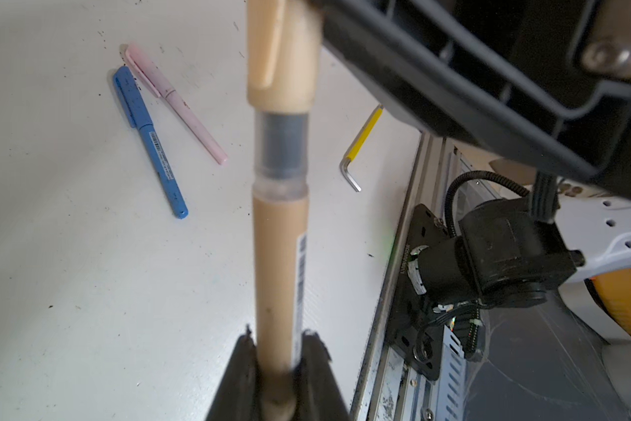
- Looking at the image, is the pale pink pen seen at (x=142, y=65) to the left or to the right of the gripper's fingertips?
= left
- As seen in the picture, which way should the gripper move horizontally to close the gap between itself and the blue pen seen at (x=136, y=110)?
= left
